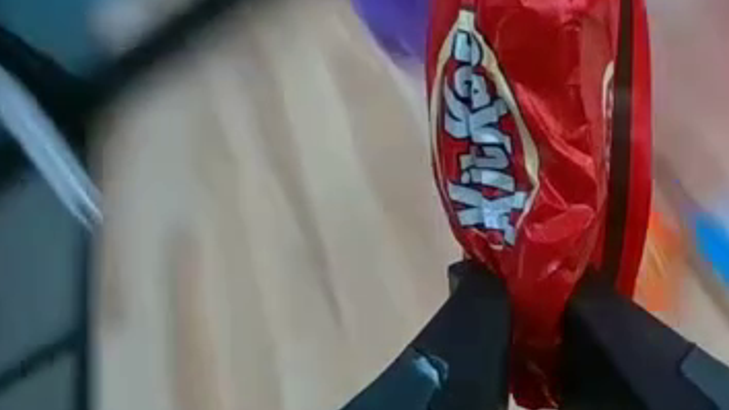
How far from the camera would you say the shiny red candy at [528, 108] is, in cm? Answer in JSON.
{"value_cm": 8.7}
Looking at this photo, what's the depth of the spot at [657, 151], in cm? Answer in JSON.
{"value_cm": 32.1}
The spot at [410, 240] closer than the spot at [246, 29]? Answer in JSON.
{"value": true}
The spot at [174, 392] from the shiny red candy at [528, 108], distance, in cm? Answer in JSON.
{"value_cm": 39.4}
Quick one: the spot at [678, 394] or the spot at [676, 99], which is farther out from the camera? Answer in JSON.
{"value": "spot at [676, 99]"}
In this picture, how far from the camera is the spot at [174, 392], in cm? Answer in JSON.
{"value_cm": 43.5}
